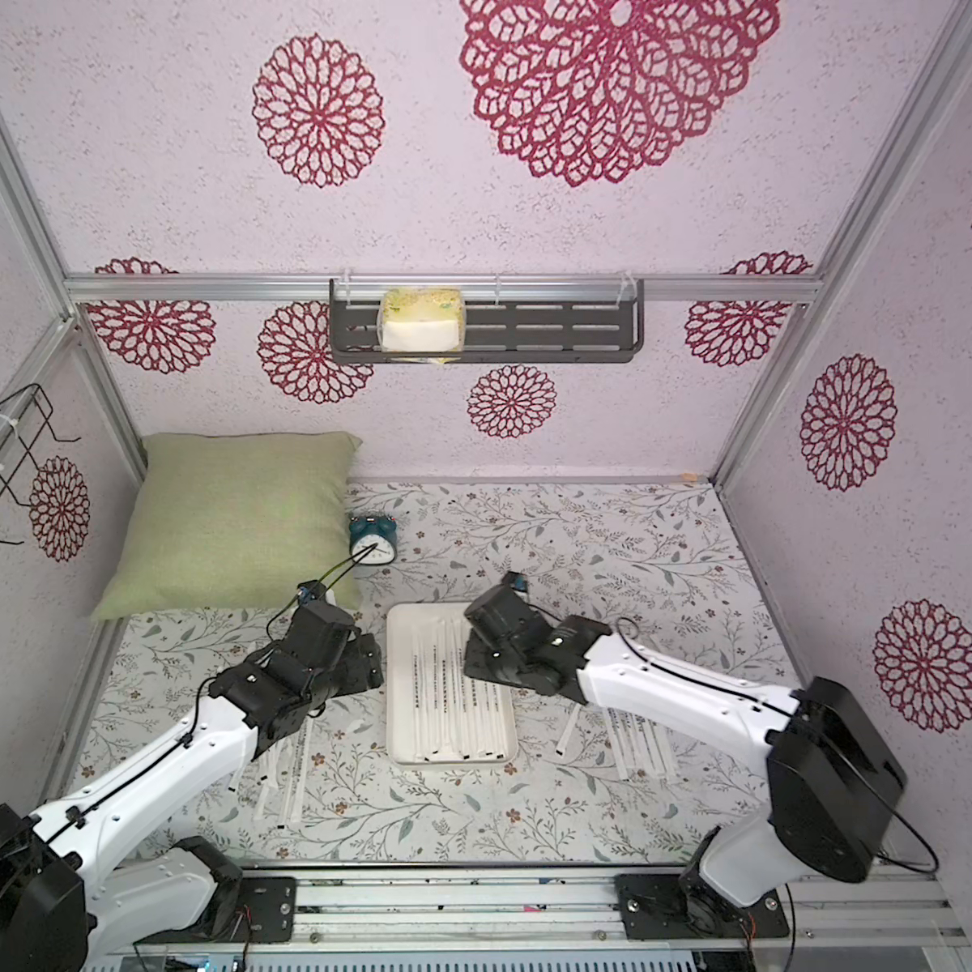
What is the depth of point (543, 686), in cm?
62.3
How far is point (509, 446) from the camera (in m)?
1.236
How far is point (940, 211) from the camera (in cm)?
76.5
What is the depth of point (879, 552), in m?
0.876
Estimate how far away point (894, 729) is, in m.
0.851
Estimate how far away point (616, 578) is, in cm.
108.6
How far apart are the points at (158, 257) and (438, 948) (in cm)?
104.3
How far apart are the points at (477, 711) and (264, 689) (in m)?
0.430
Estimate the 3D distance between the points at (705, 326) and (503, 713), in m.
0.742
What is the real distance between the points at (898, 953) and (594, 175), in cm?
107.8
